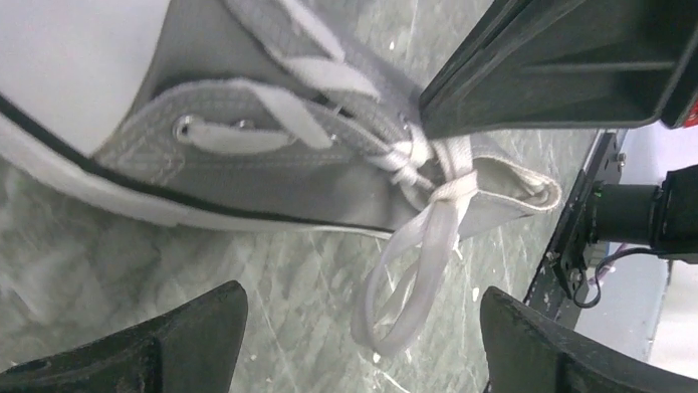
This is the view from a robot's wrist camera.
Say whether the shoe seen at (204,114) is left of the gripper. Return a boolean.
true
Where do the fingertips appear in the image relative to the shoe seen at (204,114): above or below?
below
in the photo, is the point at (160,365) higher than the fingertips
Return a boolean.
false
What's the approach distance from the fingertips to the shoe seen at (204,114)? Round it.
about 0.02m
